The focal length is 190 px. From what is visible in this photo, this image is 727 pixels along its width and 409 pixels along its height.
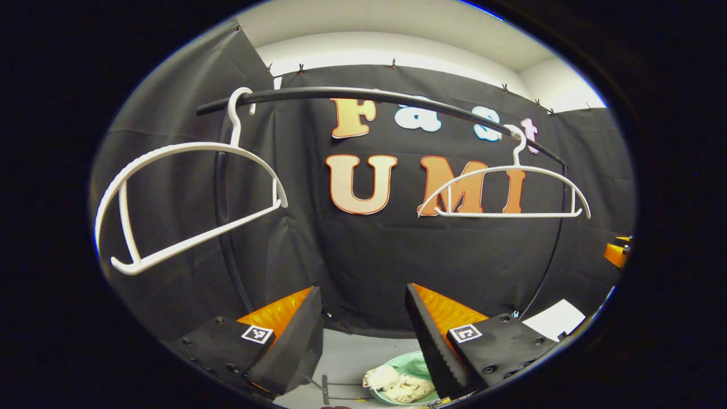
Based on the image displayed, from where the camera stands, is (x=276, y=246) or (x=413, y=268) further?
(x=413, y=268)

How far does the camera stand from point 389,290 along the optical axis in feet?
3.083

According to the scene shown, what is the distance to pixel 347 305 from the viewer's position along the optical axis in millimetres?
1013

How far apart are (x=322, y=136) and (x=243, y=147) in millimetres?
398

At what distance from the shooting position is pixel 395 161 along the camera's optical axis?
2.651ft

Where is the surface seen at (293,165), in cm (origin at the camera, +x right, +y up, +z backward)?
(-34.0, 23.9, -84.5)

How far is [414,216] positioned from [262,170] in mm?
734

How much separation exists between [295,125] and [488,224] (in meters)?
1.174

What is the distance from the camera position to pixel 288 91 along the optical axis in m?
0.179

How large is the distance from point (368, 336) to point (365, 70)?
205.8 centimetres

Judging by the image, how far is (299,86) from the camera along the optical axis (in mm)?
831

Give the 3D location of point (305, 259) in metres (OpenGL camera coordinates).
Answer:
(-0.304, -0.319, -0.908)

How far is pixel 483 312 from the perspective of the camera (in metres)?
0.849

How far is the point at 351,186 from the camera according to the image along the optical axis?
84.2 centimetres

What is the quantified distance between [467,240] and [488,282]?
0.368 m

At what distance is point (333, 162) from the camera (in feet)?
2.753

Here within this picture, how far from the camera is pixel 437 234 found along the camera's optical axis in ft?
2.769

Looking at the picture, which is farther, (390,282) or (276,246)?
(390,282)

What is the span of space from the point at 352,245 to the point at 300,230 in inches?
11.05

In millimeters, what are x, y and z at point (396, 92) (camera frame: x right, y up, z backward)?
(193, 722, -801)
